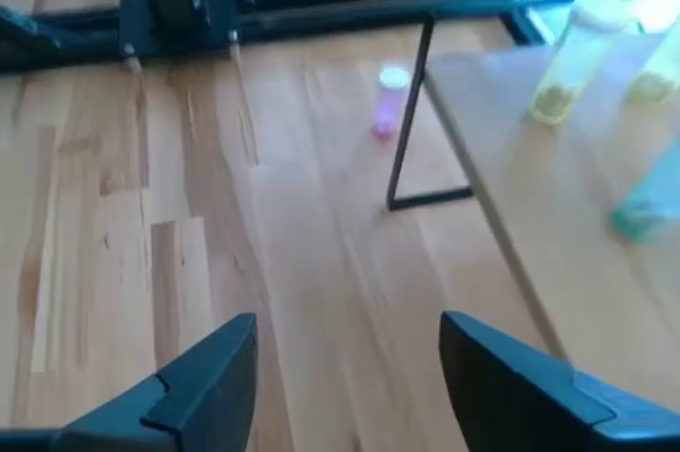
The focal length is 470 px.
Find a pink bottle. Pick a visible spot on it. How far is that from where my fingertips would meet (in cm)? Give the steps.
Where the fingertips would meet: at (358, 330), depth ≈ 10.9 cm
Pink bottle: at (394, 75), depth ≈ 40.5 cm
Ahead = object depth - fingertip depth = 40.5 - 10.9 = 29.6 cm
Right of the fingertips ≈ 6.0 cm
Down from the fingertips ≈ -16.9 cm
Distance = √(ahead² + right² + down²) = √(29.6² + 6.0² + (-16.9)²) = 34.6 cm
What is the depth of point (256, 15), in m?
0.521
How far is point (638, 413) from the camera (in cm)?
6.2
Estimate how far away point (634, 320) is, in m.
0.203
